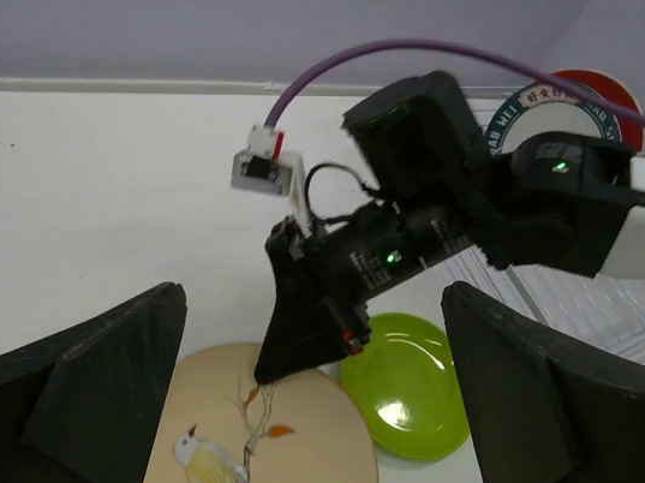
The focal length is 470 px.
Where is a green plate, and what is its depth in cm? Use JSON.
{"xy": [399, 381], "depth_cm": 48.5}
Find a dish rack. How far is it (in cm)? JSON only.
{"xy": [621, 317], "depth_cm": 66.0}
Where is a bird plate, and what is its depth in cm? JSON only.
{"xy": [215, 459], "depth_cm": 37.0}
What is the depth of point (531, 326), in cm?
10.2
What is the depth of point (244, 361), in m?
0.399
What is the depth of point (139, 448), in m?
0.116
